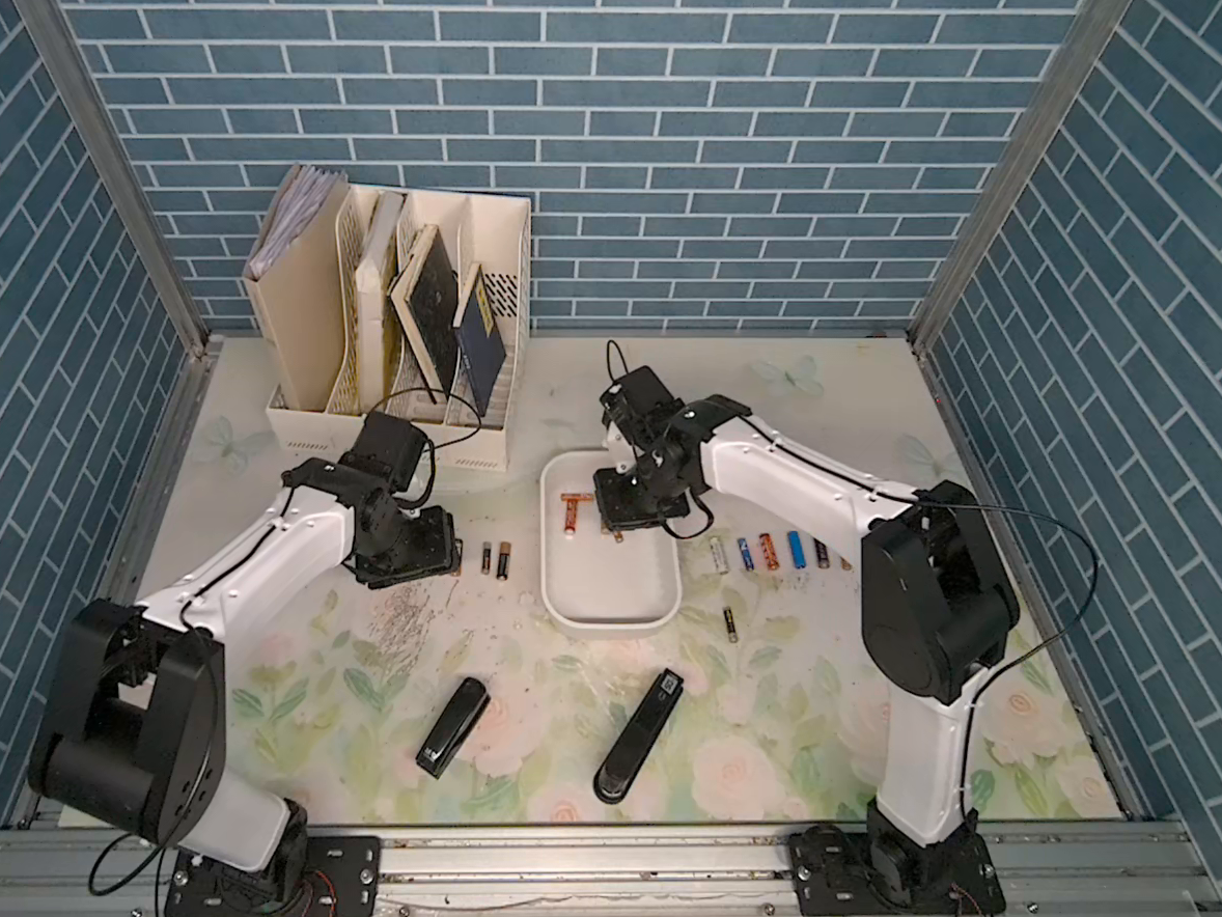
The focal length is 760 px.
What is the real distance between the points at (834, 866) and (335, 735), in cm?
53.1
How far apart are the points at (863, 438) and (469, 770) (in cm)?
70.7
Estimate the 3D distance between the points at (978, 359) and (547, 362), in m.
0.644
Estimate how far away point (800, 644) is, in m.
0.917
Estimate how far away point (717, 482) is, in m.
0.674
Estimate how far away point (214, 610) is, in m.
0.481
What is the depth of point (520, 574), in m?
0.966
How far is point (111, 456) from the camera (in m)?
1.034
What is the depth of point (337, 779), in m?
0.814
